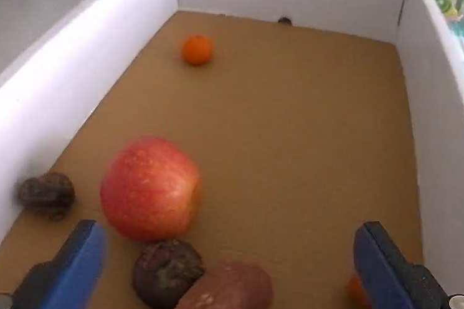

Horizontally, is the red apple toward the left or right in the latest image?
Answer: left
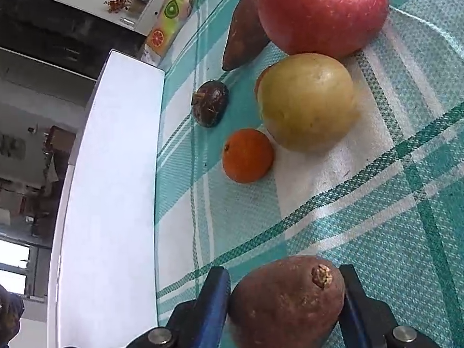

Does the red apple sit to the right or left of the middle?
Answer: right
